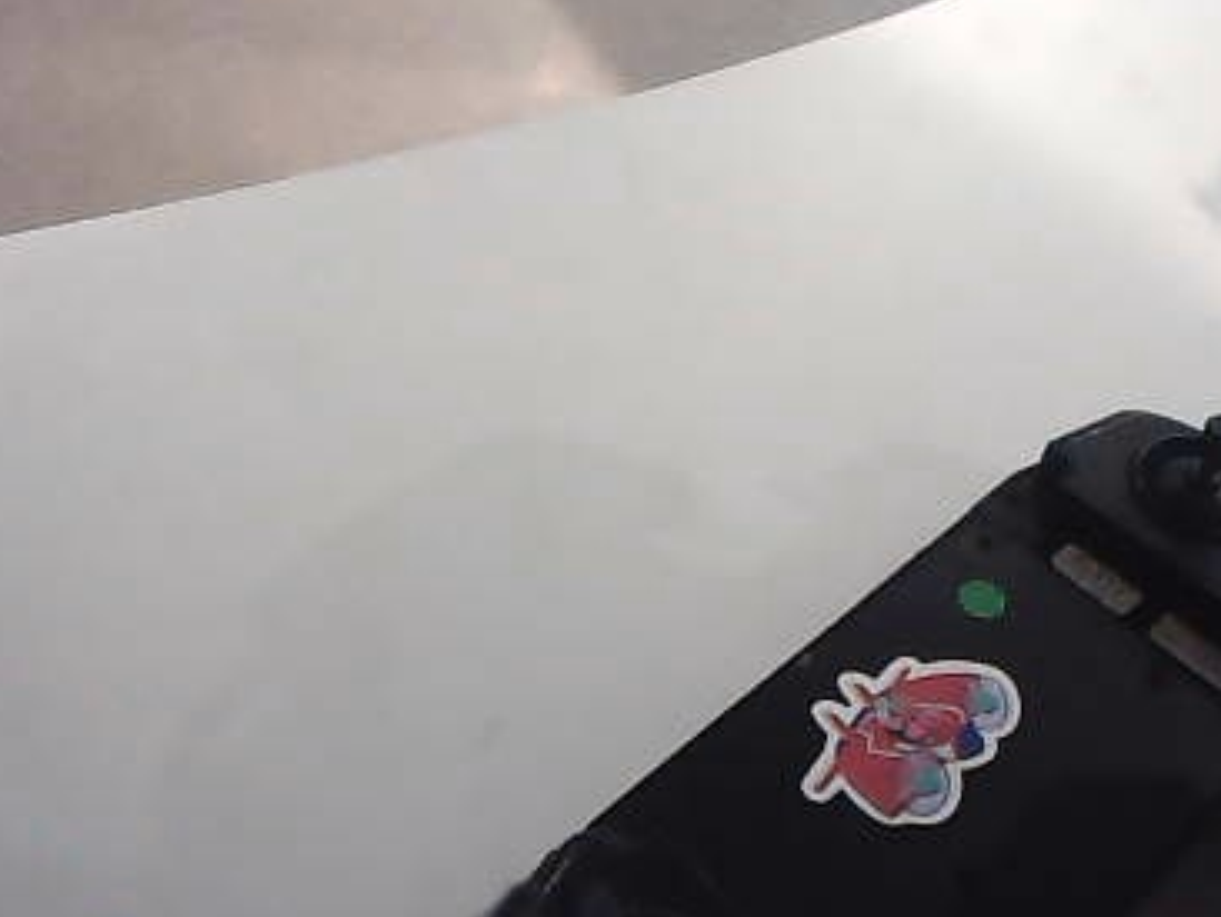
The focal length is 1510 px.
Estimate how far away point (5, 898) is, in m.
0.28
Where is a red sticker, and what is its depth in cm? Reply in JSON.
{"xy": [912, 728], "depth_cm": 30.1}
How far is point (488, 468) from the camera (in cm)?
36.0
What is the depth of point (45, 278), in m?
0.38
